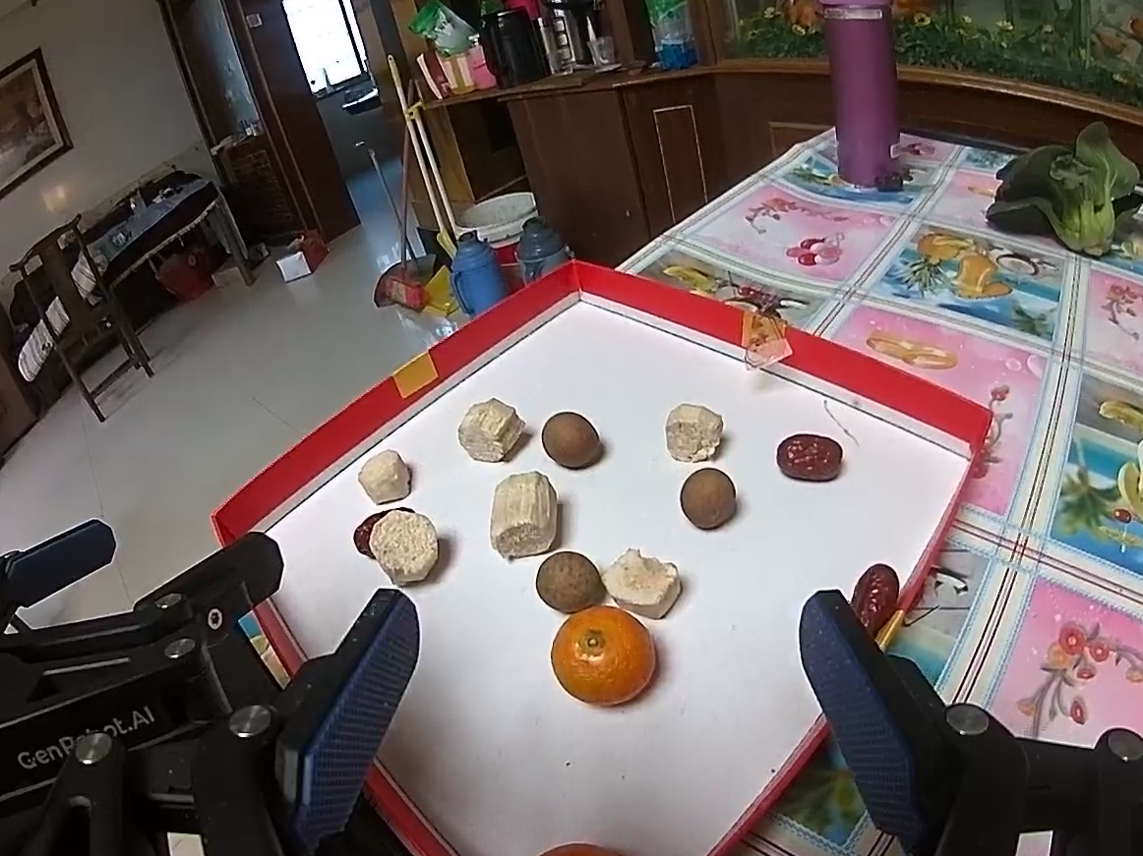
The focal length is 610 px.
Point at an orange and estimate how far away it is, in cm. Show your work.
Position in the image: (602, 651)
Edges: (551, 655), (655, 655)
Span in pixels = 655 - 551 = 104 px
True span ≈ 3.2 cm
Distance = focal length * true span / span in pixels = 610 * 3.2 / 104 = 18.8 cm
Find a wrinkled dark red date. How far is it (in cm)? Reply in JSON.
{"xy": [804, 455], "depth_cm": 23.6}
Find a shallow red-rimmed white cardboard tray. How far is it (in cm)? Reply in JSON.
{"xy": [493, 770], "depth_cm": 17.4}
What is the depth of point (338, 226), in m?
3.262
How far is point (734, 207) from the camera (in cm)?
46.0
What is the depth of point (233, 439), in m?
1.813
